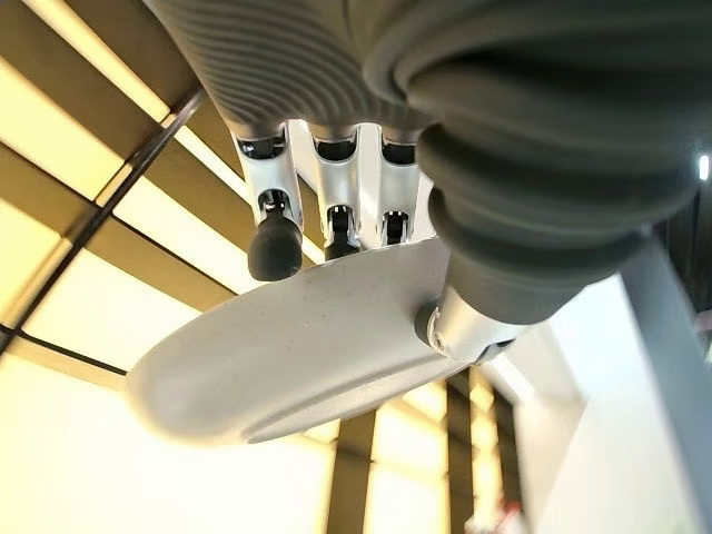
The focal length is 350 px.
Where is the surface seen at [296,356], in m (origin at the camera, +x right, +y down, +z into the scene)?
(-0.024, 0.025, 0.125)

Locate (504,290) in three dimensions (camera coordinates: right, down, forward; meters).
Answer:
(0.032, 0.001, 0.080)

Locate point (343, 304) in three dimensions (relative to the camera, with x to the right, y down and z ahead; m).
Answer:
(-0.007, 0.006, 0.124)

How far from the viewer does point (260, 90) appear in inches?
3.38

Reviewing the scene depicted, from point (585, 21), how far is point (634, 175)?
24 millimetres

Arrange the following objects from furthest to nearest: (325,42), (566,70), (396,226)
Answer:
(396,226) > (325,42) > (566,70)

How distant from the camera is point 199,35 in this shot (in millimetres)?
71

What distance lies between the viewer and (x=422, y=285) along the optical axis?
12.1 centimetres

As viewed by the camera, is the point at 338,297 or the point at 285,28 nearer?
the point at 285,28

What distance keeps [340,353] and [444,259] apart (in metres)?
0.049

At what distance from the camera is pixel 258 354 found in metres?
0.126

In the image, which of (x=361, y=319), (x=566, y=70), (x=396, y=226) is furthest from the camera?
(x=396, y=226)

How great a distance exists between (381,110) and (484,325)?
63mm

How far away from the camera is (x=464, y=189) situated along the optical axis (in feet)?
0.203

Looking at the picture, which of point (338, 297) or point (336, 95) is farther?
point (338, 297)

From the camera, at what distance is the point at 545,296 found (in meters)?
0.078

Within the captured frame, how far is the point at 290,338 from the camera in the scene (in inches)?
4.93

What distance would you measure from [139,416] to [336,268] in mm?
99

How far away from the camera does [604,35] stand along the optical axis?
0.042 m

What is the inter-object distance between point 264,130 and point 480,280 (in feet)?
0.265

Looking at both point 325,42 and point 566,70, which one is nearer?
point 566,70

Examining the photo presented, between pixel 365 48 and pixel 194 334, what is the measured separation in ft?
0.369

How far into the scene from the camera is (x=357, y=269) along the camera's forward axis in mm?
125
